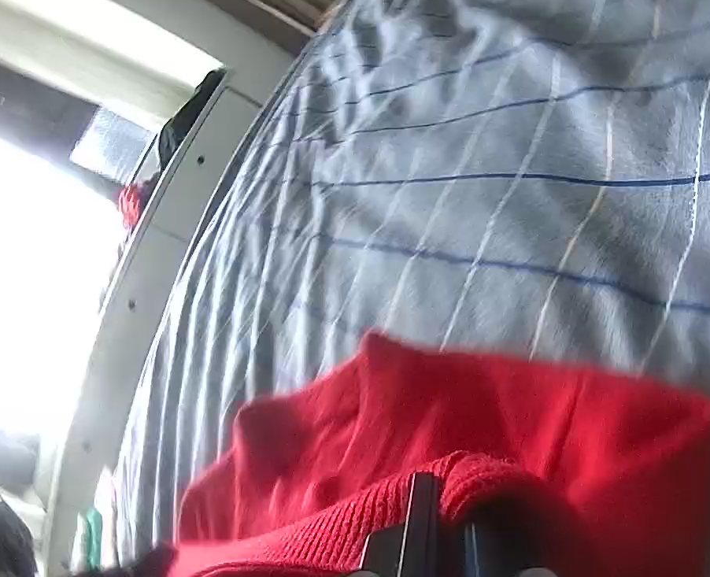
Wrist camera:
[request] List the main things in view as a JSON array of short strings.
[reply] ["red garment", "grey sheet", "white furniture panel", "gripper", "bright window"]
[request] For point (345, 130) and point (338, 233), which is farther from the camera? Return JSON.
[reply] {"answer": "point (345, 130)"}
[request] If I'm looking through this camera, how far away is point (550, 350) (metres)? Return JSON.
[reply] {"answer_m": 0.161}
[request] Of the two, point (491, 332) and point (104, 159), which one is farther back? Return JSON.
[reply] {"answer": "point (104, 159)"}
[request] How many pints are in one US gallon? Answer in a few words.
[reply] Eight pints
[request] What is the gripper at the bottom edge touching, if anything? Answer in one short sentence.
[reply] The gripper is touching a red garment.
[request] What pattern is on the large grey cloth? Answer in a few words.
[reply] Crossing blue and pale lines
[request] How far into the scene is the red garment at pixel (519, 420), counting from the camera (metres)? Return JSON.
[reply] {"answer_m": 0.154}
